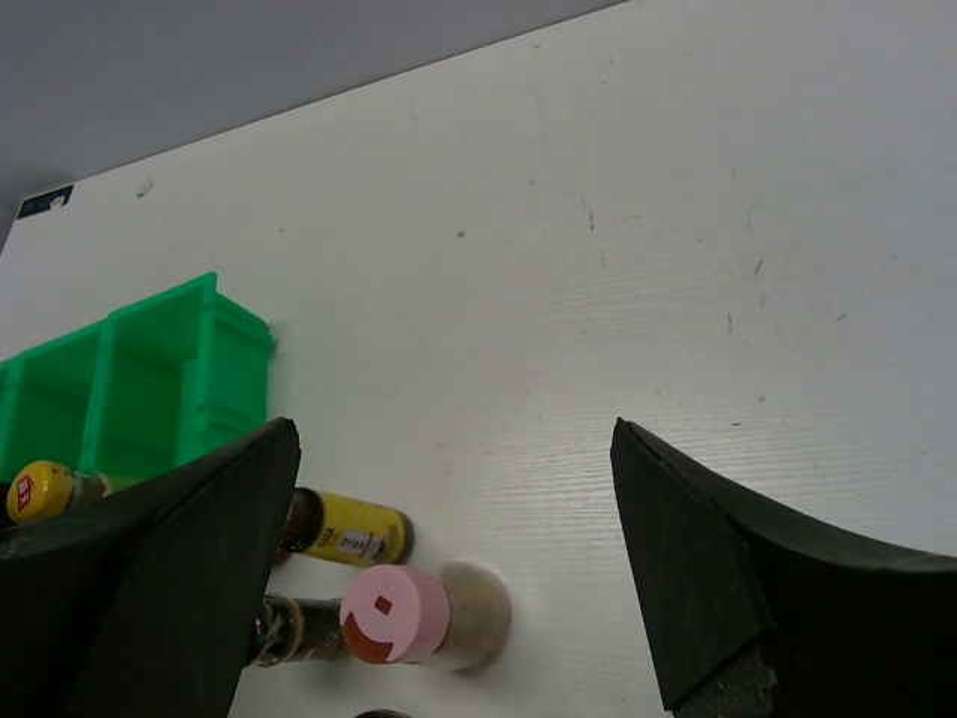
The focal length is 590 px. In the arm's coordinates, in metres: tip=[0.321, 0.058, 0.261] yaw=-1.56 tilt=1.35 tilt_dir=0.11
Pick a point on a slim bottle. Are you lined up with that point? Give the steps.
Slim bottle: at (331, 527)
Where the gripper would land if lowered vertically: (627, 556)
Error right in the image: about -0.151 m
Error up in the image: about 0.011 m
Image right, in the arm's axes = (cos(yaw), sin(yaw)) = (cos(-1.56), sin(-1.56)) = (0.011, -1.000)
Image up, in the arm's axes = (-sin(yaw), cos(yaw)) = (1.000, 0.011)
Move = error right * image right + error up * image up = -0.151 * (0.011, -1.000) + 0.011 * (1.000, 0.011) = (0.009, 0.151) m
New position = tip + move = (0.321, 0.058) + (0.009, 0.151) = (0.330, 0.209) m
Length of the move = sqrt(0.009^2 + 0.151^2) = 0.151 m
Lined up (within 0.02 m)? 0.151 >= 0.02, so no
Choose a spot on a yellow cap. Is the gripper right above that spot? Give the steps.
Yellow cap: at (41, 489)
Where the gripper would land if lowered vertically: (627, 556)
Error right in the image: about -0.261 m
Error up in the image: about 0.020 m
Image right, in the arm's axes = (cos(yaw), sin(yaw)) = (cos(-1.56), sin(-1.56)) = (0.011, -1.000)
Image up, in the arm's axes = (-sin(yaw), cos(yaw)) = (1.000, 0.011)
Move = error right * image right + error up * image up = -0.261 * (0.011, -1.000) + 0.020 * (1.000, 0.011) = (0.017, 0.261) m
New position = tip + move = (0.321, 0.058) + (0.017, 0.261) = (0.338, 0.319) m
Length of the move = sqrt(0.017^2 + 0.261^2) = 0.262 m
Lined up (within 0.02 m)? 0.262 >= 0.02, so no
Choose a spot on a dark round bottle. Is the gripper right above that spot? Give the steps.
Dark round bottle: at (293, 628)
Where the gripper would land if lowered vertically: (627, 556)
Error right in the image: about -0.180 m
Error up in the image: about -0.043 m
Image right, in the arm's axes = (cos(yaw), sin(yaw)) = (cos(-1.56), sin(-1.56)) = (0.011, -1.000)
Image up, in the arm's axes = (-sin(yaw), cos(yaw)) = (1.000, 0.011)
Move = error right * image right + error up * image up = -0.180 * (0.011, -1.000) + (-0.043) * (1.000, 0.011) = (-0.045, 0.180) m
New position = tip + move = (0.321, 0.058) + (-0.045, 0.180) = (0.276, 0.238) m
Length of the move = sqrt((-0.045)^2 + 0.180^2) = 0.186 m
Lined up (within 0.02 m)? 0.186 >= 0.02, so no
